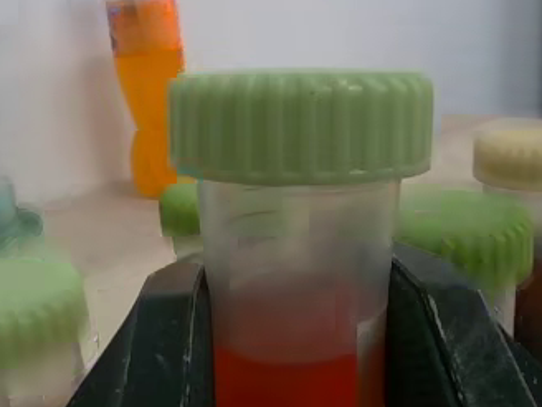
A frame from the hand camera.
length (the green cap at pixel (323, 126)): 0.03 m
the green cap at pixel (323, 126) z-depth: 0.07 m
measured distance the green cap at pixel (323, 126) to the pale-yellow cap at pixel (524, 159): 0.13 m
